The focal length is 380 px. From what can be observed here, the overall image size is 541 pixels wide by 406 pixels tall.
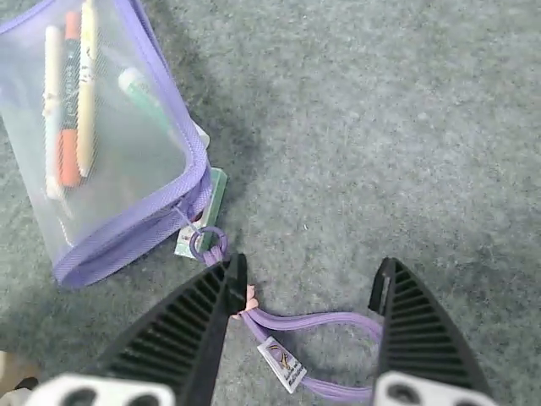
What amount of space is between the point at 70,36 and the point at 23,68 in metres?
0.047

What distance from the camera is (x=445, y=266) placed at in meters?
0.228

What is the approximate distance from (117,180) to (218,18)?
151mm

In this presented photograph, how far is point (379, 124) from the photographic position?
0.261 meters

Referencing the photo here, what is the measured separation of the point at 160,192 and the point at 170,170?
0.196 feet

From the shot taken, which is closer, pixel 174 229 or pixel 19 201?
pixel 174 229

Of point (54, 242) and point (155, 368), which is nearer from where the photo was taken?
point (155, 368)

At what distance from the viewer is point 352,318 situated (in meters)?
0.227

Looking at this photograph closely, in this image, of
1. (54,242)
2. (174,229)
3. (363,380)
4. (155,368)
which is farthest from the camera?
(54,242)

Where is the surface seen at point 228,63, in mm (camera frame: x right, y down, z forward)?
(-39, -107, 292)

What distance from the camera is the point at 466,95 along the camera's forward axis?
0.260 m

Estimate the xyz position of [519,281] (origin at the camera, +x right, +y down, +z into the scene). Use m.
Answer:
(0.139, 0.045, 0.221)

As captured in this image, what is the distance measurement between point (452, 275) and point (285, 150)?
13.2 cm

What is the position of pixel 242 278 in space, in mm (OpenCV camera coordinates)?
(-12, 24, 119)

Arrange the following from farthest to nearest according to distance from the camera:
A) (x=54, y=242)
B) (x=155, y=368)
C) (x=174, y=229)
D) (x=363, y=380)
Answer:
(x=54, y=242) > (x=174, y=229) > (x=363, y=380) > (x=155, y=368)

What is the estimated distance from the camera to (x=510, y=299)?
0.218 metres

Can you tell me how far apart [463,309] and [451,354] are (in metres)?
0.155

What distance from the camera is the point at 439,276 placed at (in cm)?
22.8

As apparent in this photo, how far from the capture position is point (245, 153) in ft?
0.879

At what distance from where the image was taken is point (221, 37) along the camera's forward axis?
300 millimetres

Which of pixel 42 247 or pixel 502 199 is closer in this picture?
pixel 502 199

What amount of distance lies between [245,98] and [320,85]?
0.183 ft

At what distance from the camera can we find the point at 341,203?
0.815 ft
